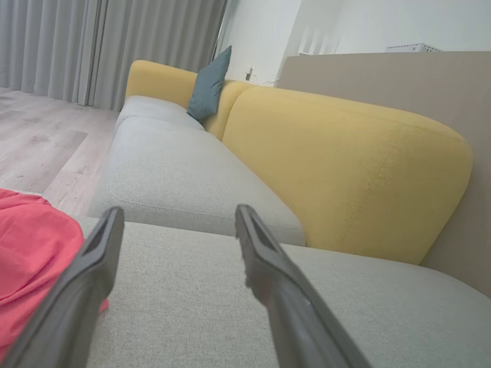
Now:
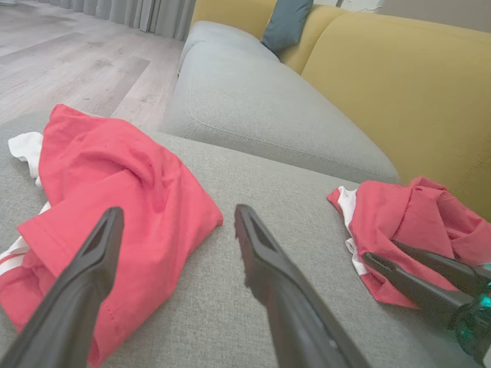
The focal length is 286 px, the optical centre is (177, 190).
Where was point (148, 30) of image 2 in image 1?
[86, 104]
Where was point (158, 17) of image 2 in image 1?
[95, 92]
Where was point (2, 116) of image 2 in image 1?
out of view
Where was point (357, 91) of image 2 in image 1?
[264, 152]
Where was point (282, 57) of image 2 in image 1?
[205, 125]
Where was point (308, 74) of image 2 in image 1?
[226, 139]
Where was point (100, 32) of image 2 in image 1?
[37, 109]
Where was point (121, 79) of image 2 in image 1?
[57, 153]
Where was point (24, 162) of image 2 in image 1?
out of view
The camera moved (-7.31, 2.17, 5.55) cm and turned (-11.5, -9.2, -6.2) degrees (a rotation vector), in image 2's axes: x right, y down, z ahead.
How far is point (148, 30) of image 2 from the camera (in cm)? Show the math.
Match in image 1: (86, 104)
Lens distortion: small
Corrected for the turn = (86, 104) rotated by (11.5, 9.2, 6.2) degrees = (142, 33)
Disparity in x = 142 - 148 = -6 px, too small to triangulate
Depth by eye ≈ 332.2 cm
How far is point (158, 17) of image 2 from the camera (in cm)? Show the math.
Match in image 1: (95, 92)
Lens distortion: small
Corrected for the turn = (95, 92) rotated by (11.5, 9.2, 6.2) degrees = (152, 20)
Disparity in x = 152 - 158 = -6 px, too small to triangulate
Depth by eye ≈ 328.5 cm
